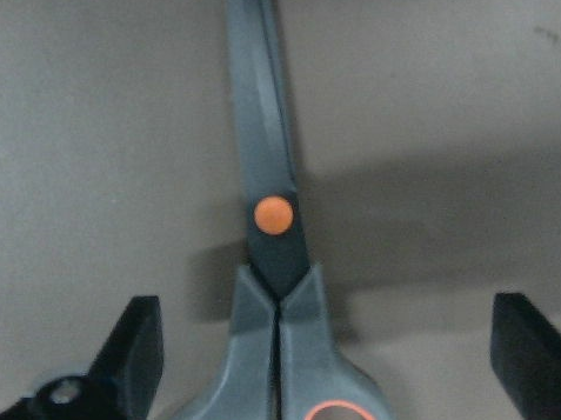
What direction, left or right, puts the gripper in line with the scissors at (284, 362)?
left
